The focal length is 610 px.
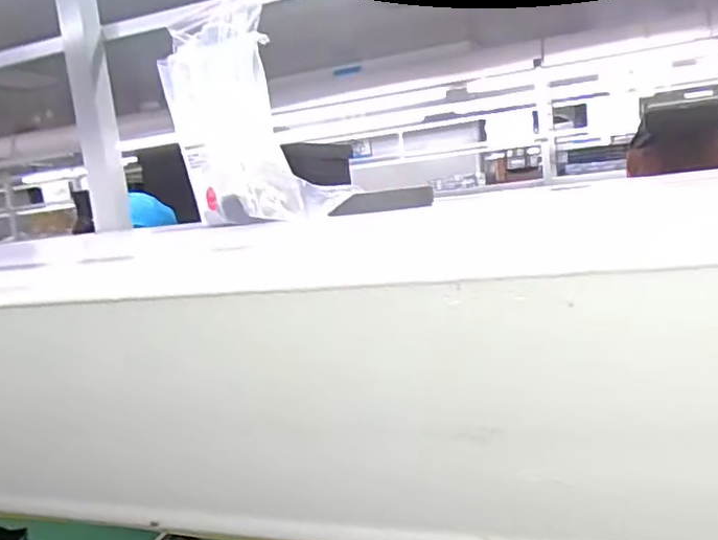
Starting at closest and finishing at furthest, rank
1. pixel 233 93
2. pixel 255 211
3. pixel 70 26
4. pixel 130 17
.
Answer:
pixel 255 211, pixel 233 93, pixel 70 26, pixel 130 17

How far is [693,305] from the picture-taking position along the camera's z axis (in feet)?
2.17

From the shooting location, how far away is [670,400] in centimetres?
63.9

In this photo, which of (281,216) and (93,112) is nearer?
(281,216)

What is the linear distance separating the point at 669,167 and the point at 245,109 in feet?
2.08

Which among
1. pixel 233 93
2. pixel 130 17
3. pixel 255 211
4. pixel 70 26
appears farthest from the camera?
pixel 130 17

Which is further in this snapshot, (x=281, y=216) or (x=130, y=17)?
(x=130, y=17)

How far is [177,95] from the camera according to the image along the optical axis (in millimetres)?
647

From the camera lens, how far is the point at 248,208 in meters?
0.54

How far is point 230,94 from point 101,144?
34.8cm

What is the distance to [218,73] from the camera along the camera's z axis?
61.7cm

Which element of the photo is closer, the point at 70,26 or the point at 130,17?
the point at 70,26

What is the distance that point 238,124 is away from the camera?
25.09 inches

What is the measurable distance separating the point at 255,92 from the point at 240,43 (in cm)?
5.2

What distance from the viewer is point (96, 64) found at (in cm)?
88.7

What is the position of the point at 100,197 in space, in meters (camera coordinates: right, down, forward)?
(-0.370, -0.104, 0.884)

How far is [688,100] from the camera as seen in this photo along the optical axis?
85.0 cm

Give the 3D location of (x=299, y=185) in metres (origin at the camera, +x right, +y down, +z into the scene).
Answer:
(-0.066, -0.093, 0.681)

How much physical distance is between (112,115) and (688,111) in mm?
818

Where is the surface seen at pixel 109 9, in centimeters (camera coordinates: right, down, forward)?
(-37.0, -38.4, 91.8)

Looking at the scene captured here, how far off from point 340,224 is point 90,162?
473 mm

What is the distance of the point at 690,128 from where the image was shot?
862 millimetres

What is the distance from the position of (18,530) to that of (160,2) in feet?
2.80
